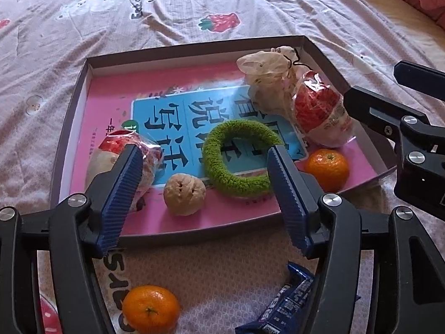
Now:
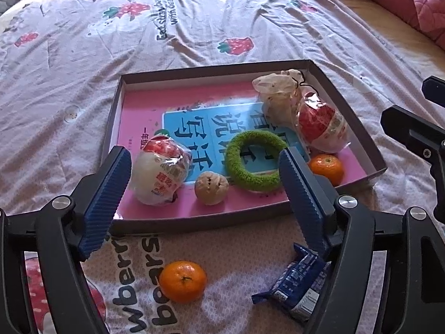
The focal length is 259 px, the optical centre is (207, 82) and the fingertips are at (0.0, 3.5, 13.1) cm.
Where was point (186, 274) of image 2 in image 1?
[151, 305]
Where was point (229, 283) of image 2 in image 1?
[208, 311]
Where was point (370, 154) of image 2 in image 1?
[380, 149]
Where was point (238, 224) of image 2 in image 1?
[219, 238]
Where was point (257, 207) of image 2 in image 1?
[242, 221]
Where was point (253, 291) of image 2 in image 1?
[238, 321]
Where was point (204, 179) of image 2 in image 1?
[174, 185]
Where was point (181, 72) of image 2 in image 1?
[156, 52]
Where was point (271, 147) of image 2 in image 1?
[259, 140]
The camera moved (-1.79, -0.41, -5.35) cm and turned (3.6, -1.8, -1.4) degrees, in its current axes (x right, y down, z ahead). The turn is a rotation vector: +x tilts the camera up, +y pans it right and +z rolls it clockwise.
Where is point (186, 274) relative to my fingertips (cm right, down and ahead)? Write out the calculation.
Same point in image 1: (151, 305)
Lens distortion: too large to triangulate
Depth ~ 16.0 cm
Right of the camera ~ -1.7 cm
Down from the camera ~ 15.0 cm
Offset = (right, down, depth) - fingertips = (-1.7, 15.0, 16.0) - (0.0, 3.5, 13.1) = (-1.7, 11.5, 2.9) cm
Between the fingers? no
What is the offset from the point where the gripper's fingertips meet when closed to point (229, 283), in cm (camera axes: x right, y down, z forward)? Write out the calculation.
Same point in image 1: (208, 311)
Lens distortion: too large to triangulate
Depth ~ 16.9 cm
Right of the camera ~ 1.8 cm
Down from the camera ~ 17.0 cm
Offset = (right, down, depth) - fingertips = (1.8, 17.0, 16.9) - (0.0, 3.5, 13.1) = (1.8, 13.5, 3.8) cm
Between the fingers? no
